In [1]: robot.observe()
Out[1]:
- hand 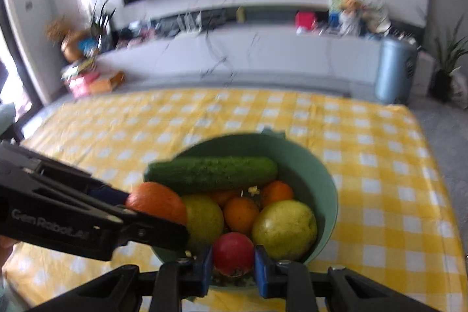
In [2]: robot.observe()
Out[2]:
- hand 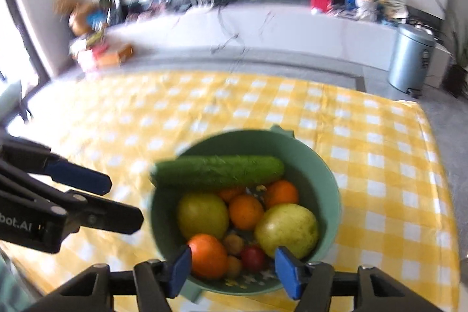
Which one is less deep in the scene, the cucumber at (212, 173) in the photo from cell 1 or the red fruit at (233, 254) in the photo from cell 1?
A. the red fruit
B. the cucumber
A. the red fruit

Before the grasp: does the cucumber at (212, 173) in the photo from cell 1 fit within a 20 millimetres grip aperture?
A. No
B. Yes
A. No

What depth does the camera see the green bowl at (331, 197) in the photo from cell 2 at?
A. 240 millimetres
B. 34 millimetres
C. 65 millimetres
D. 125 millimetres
A. 240 millimetres

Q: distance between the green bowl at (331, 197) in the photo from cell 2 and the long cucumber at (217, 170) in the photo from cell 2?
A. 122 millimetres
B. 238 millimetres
A. 122 millimetres

